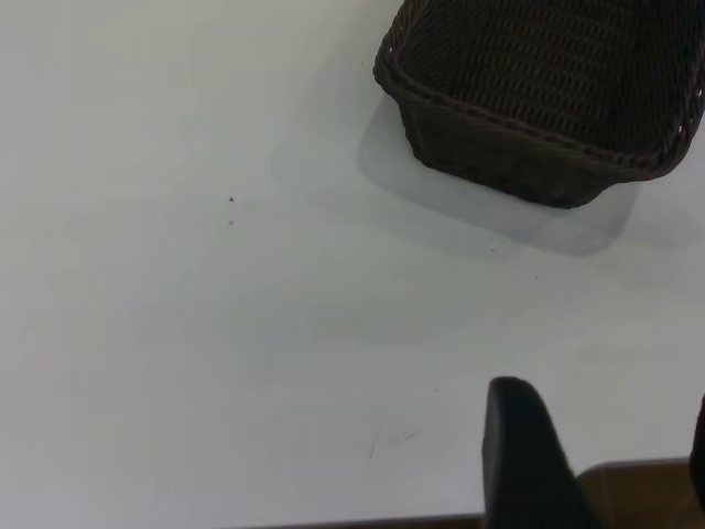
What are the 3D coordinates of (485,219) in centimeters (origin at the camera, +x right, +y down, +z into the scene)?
(9.3, -3.9, 49.9)

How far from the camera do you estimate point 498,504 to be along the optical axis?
8.4 centimetres

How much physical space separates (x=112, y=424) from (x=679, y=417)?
0.362 meters

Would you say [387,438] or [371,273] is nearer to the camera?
[387,438]

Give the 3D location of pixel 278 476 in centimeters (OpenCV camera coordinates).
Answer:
(-5.1, 12.7, 42.2)

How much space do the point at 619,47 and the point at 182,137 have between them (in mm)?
353

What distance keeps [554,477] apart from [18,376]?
0.444 m

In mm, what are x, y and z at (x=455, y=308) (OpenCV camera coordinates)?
(66, 25, 469)

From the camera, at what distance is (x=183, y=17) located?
0.591 meters

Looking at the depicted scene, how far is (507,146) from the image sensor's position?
41.5 centimetres

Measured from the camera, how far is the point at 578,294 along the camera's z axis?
1.548 ft

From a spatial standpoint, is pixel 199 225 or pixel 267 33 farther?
pixel 267 33

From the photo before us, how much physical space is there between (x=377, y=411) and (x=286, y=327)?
8.5 cm

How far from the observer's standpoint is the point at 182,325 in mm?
466

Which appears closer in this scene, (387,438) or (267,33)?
(387,438)

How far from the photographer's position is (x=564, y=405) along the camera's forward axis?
43.9 centimetres

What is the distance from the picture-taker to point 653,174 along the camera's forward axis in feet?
1.302

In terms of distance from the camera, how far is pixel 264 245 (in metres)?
0.493

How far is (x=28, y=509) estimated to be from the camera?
1.364ft

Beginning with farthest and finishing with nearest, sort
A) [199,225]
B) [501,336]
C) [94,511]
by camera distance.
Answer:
[199,225], [501,336], [94,511]

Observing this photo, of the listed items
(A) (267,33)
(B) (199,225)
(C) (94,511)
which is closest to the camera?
(C) (94,511)

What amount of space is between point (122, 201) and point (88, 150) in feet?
0.188

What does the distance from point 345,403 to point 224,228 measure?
0.526ft
